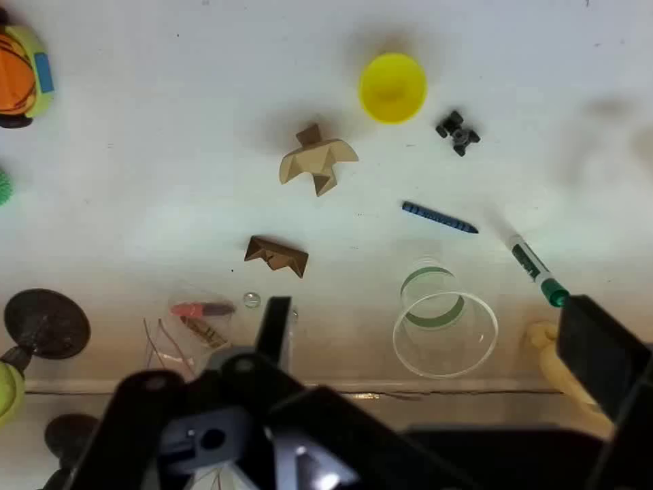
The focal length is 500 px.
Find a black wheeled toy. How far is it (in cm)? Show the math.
Location: (459, 133)
Edges: (444, 117), (469, 145)
Size in the image = sqrt((469 - 444)**2 + (145 - 117)**2) = 38 px
Physical size ~ 3.6 cm
Distance from the camera = focal length * physical size / size in the image = 500 * 3.6 / 38 = 47.4 cm
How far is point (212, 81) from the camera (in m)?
0.46
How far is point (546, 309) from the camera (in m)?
0.56
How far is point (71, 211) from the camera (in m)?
0.52
